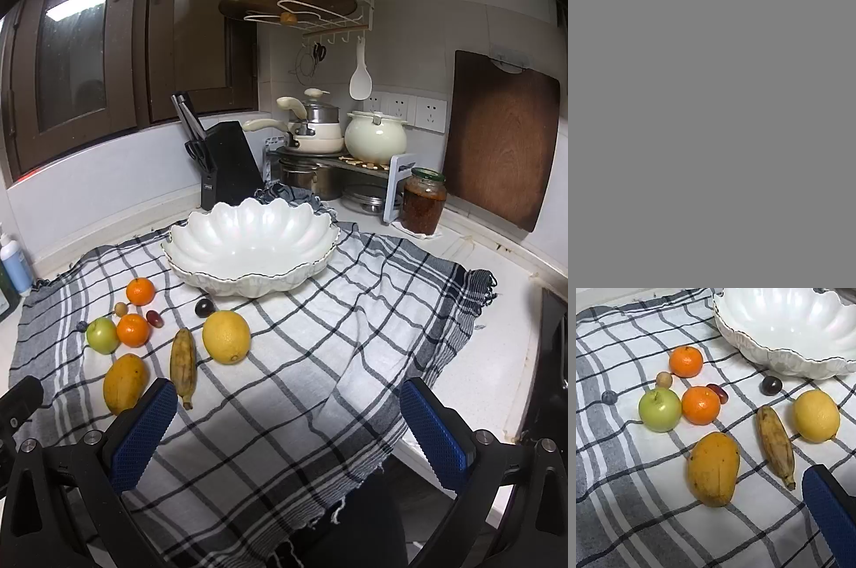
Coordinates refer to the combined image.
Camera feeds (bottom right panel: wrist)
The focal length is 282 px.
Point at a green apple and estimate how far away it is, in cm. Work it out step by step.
Position in the image: (659, 410)
Endpoints: (658, 387), (661, 432)
Size in pixels = sqrt((661 - 658)^2 + (432 - 387)^2) = 45 px
True size: about 5.0 cm
Depth = focal length * true size / size in pixels = 282 * 5.0 / 45 = 31.3 cm
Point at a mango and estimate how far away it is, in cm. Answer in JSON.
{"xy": [714, 469], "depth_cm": 25.0}
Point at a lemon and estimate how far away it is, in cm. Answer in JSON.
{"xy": [817, 415], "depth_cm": 28.2}
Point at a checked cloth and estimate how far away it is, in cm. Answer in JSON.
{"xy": [644, 533], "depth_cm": 23.2}
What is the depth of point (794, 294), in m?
0.522
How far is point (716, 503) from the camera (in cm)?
24.1
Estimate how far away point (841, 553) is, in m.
0.066
